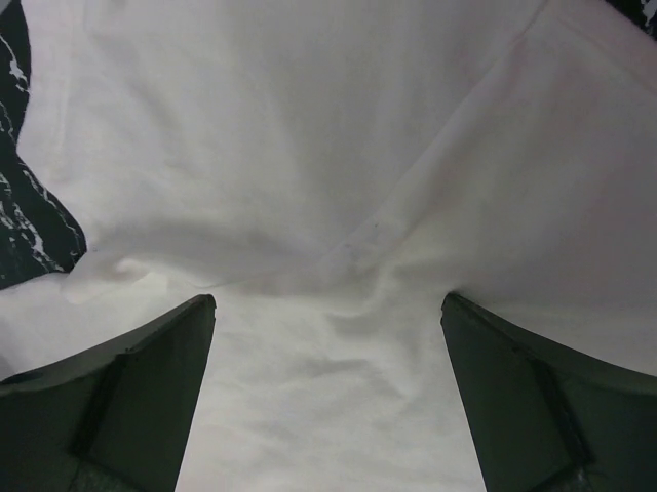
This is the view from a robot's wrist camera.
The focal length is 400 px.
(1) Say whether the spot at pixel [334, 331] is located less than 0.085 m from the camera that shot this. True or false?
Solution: False
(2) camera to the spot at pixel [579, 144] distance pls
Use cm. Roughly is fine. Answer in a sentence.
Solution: The z-distance from the camera to the spot at pixel [579, 144] is 11 cm.
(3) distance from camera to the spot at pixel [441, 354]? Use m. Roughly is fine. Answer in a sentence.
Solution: The camera is separated from the spot at pixel [441, 354] by 0.16 m.
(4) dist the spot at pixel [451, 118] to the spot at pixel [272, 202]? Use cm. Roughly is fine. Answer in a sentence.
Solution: The distance separating the spot at pixel [451, 118] and the spot at pixel [272, 202] is roughly 8 cm.
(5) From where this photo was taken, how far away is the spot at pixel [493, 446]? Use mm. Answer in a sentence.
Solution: The z-distance from the camera to the spot at pixel [493, 446] is 103 mm.
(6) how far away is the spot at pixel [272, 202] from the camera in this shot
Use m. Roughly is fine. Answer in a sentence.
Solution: The range from the camera to the spot at pixel [272, 202] is 0.17 m.
